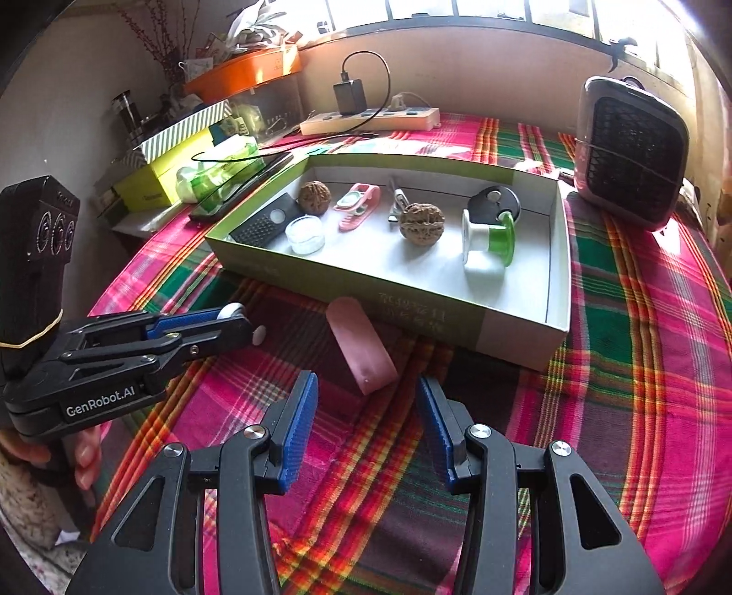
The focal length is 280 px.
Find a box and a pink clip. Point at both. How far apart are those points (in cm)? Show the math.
Box: at (379, 261), depth ≈ 18.6 cm
Pink clip: at (362, 199), depth ≈ 20.8 cm
Difference in the image plane ≈ 5.5 cm
Depth difference = 20.8 − 18.6 = 2.2 cm
Straight-line distance = √(difference in the image plane² + depth difference²) = √(5.5² + 2.2²) = 5.9 cm
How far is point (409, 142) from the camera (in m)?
0.326
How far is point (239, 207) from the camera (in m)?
0.210
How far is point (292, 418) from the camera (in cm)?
8.6
